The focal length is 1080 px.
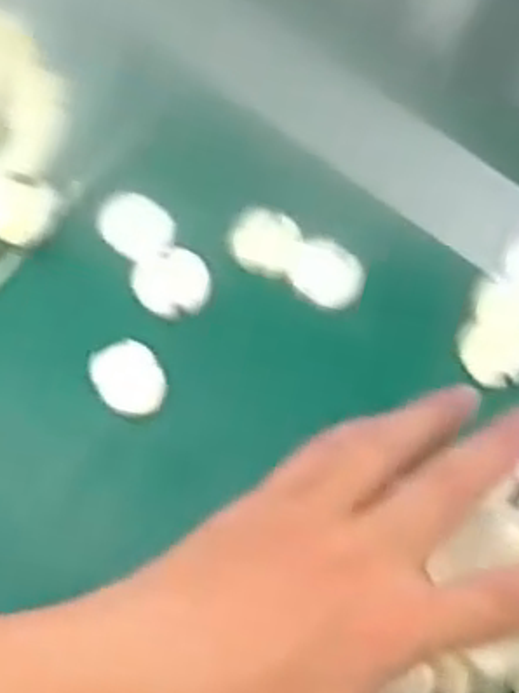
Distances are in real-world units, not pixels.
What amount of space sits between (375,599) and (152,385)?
14.6 cm

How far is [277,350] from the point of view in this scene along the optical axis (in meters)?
0.425

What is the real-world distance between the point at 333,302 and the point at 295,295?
1.5 cm

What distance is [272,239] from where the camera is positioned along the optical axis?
0.435m

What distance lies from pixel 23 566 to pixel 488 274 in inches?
8.33

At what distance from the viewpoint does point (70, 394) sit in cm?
41.7

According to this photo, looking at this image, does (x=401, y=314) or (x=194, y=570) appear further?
(x=401, y=314)

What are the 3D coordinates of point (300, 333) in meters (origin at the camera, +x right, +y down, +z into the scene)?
(0.016, -0.005, 0.427)

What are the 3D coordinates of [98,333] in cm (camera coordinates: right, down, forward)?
(-6.3, -0.5, 42.1)

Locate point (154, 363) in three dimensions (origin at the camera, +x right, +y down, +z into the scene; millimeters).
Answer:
(-41, 7, 420)

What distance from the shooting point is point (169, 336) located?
425mm

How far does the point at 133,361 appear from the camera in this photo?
418 mm

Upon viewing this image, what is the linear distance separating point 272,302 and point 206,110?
0.281 feet

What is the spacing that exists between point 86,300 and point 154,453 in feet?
0.215

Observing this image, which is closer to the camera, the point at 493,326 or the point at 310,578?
the point at 310,578

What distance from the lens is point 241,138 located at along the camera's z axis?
446 millimetres

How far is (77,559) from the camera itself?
41.0 centimetres

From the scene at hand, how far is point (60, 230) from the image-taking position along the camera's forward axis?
43.2 centimetres

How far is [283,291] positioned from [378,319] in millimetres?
39

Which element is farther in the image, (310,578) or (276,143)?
(276,143)

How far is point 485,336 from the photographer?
418mm
